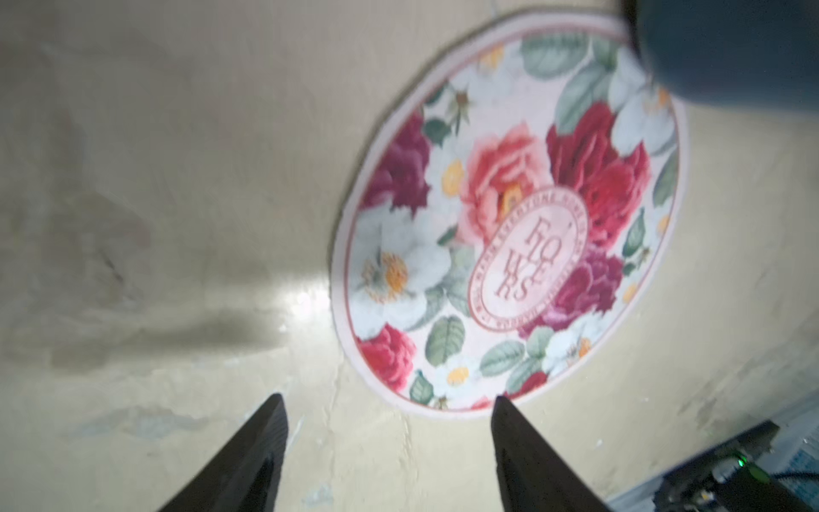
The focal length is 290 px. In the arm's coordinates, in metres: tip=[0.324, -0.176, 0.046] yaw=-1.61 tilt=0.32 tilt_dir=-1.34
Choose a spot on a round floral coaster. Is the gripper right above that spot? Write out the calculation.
Round floral coaster: pixel (509, 213)
Where the gripper would land: (380, 349)
Offset right in the picture ≈ 0.054 m
Offset up in the picture ≈ 0.051 m
Picture right, in the arm's axes = (cos(yaw), sin(yaw)) = (cos(-1.61), sin(-1.61)) = (-0.039, -0.999)
Picture up, in the arm's axes = (-sin(yaw), cos(yaw)) = (0.999, -0.039)
Move = offset right × picture right + offset up × picture up = 0.054 × (-0.039, -0.999) + 0.051 × (0.999, -0.039) = (0.049, -0.056) m
Target = tip + move = (0.324, -0.176) + (0.049, -0.056) = (0.373, -0.232) m
Length of the move = √(0.049² + (-0.056)²) = 0.074 m
Lined up (within 0.02 m)? 0.074 ≥ 0.02, so no
